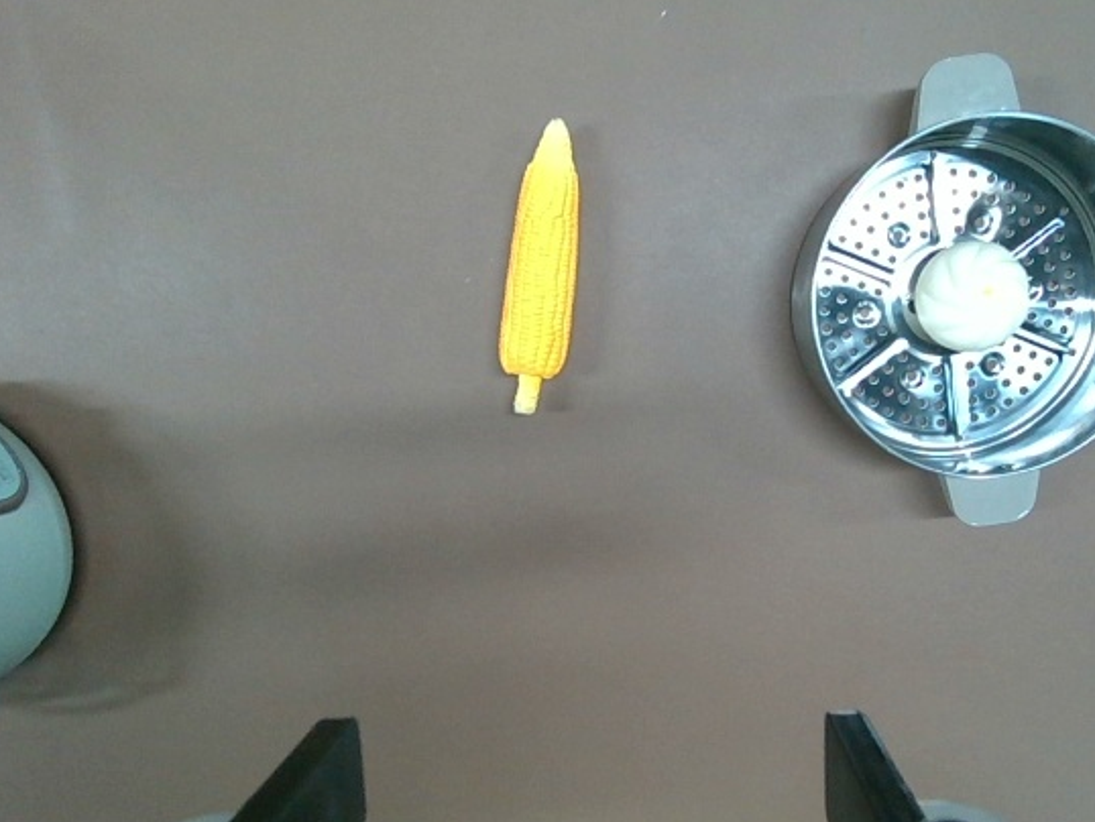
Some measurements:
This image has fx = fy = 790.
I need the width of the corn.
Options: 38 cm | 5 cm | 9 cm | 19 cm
5 cm
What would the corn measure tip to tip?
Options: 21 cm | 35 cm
21 cm
